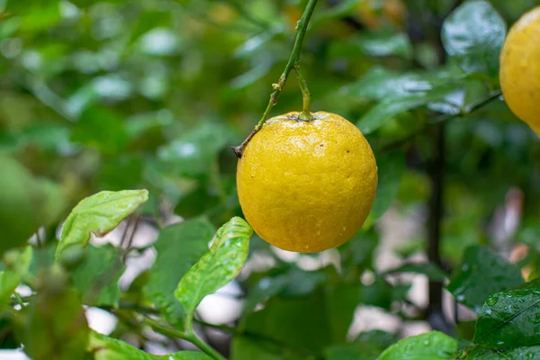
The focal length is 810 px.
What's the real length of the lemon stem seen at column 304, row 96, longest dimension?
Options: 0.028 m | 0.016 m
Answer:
0.028 m
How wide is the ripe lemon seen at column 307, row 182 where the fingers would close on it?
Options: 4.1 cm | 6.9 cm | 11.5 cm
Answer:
6.9 cm
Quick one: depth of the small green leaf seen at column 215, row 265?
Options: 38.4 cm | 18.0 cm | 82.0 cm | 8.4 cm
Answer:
38.4 cm
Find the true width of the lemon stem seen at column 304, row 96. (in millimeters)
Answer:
5 mm
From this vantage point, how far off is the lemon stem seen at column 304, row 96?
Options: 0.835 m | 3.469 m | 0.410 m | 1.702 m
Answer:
0.410 m
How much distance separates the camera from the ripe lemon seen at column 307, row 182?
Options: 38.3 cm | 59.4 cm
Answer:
38.3 cm
